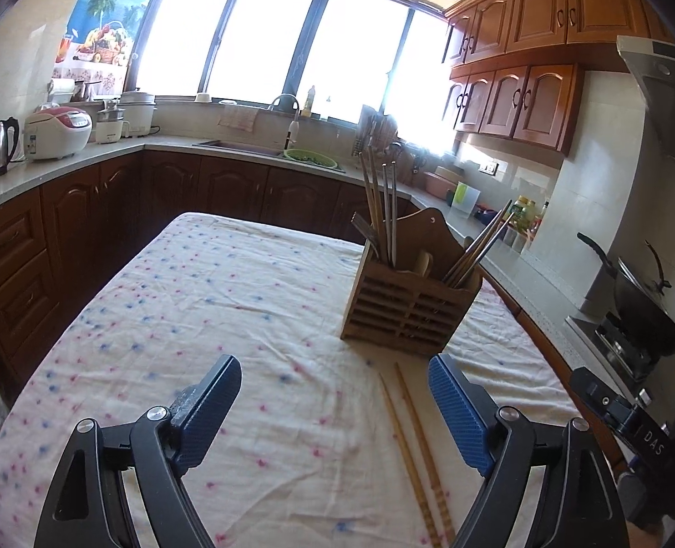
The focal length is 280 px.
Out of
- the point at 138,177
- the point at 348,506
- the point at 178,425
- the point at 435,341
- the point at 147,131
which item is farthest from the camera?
the point at 147,131

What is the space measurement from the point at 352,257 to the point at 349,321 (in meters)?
0.252

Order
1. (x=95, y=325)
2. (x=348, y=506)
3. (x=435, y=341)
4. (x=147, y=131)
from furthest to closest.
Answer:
1. (x=147, y=131)
2. (x=435, y=341)
3. (x=95, y=325)
4. (x=348, y=506)

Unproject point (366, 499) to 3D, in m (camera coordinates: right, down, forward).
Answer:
(0.025, 0.186, 0.177)

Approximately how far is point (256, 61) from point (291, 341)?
2.064m

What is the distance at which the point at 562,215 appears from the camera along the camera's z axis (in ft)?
2.468

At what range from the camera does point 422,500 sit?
0.181 m

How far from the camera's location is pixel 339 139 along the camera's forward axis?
1685 mm

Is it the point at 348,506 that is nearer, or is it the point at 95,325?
the point at 348,506

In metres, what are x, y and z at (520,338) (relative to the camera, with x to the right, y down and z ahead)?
(0.381, 0.130, 0.485)

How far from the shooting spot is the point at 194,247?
45.1 cm

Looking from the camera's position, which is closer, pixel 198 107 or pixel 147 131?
pixel 147 131

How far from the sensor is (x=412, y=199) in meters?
1.323

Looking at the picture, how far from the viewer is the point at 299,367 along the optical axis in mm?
294

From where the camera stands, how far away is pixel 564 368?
40.2 cm

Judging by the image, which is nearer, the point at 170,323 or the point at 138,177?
the point at 170,323

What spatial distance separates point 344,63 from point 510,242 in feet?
5.295

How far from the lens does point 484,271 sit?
744mm

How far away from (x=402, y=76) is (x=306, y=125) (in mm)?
849

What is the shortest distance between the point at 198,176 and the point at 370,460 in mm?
1387

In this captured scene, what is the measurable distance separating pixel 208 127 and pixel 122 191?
806 millimetres

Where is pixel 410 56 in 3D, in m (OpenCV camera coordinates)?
(0.548, -1.624, 1.575)

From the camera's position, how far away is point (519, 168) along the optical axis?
4.104ft
